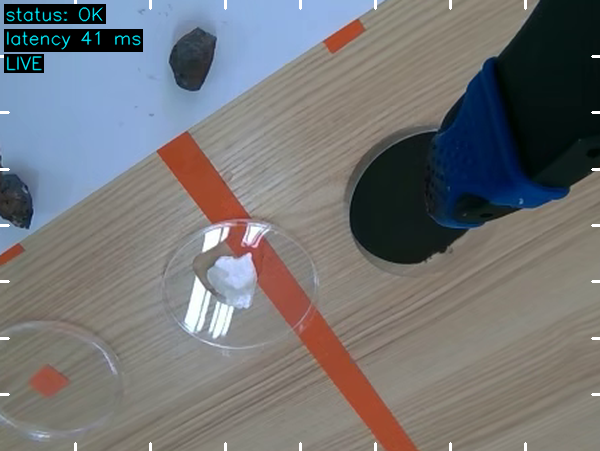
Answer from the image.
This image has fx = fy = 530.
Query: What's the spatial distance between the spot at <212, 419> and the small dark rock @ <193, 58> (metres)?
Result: 0.245 m
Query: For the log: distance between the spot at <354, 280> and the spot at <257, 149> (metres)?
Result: 0.102 m
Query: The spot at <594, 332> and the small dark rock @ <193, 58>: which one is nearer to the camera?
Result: the small dark rock @ <193, 58>
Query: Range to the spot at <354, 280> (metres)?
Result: 0.323 m
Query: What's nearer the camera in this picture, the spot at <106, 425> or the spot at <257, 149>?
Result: the spot at <257, 149>
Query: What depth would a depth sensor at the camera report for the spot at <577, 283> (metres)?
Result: 0.347 m
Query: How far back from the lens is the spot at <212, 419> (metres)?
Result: 0.361 m
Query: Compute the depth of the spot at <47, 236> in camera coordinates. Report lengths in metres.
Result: 0.283 m
